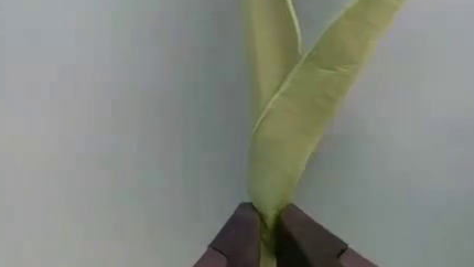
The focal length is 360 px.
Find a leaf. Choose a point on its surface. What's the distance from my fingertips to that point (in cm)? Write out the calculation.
Where the fingertips would meet: at (276, 217), depth ≈ 10.9 cm
Leaf: at (304, 103), depth ≈ 10.4 cm
Ahead = object depth − fingertip depth = 10.4 − 10.9 = -0.5 cm
Right of the fingertips ≈ 0.8 cm
Down from the fingertips ≈ -3.4 cm
Total distance = √(ahead² + right² + down²) = √((-0.5)² + 0.8² + (-3.4)²) = 3.5 cm
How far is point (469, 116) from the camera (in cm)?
10.6
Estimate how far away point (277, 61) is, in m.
0.107
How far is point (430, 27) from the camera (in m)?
0.102
